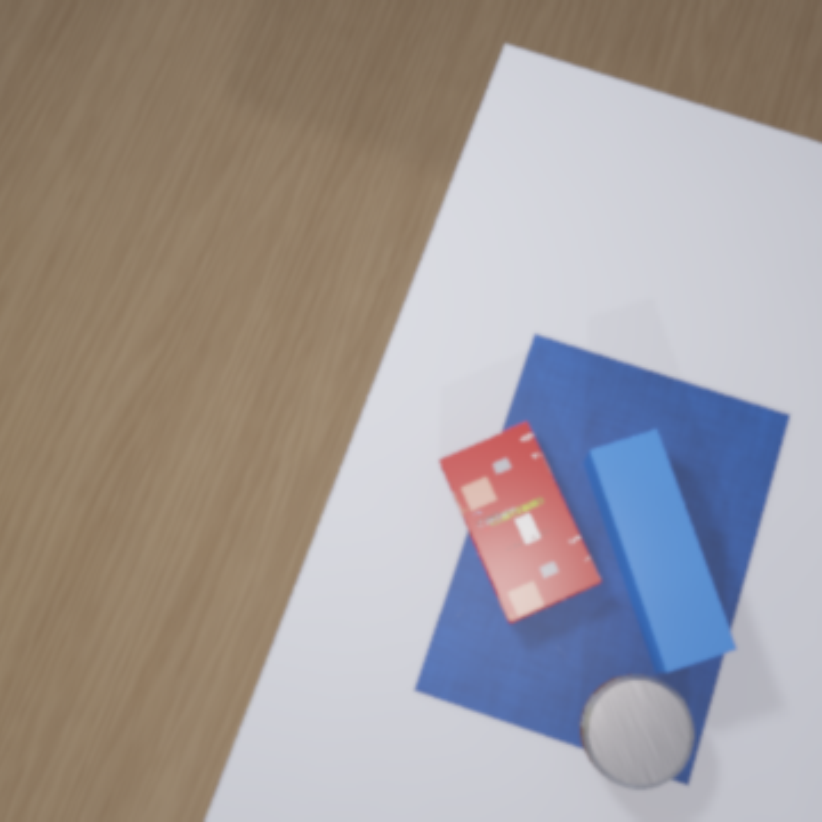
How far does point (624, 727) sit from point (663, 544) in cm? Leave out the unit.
14

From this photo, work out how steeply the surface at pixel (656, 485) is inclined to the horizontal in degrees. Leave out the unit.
0

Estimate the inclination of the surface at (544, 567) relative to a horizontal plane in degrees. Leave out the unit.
0

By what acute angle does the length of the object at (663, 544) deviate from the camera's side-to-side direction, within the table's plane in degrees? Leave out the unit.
73

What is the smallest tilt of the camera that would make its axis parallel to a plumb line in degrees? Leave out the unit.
14

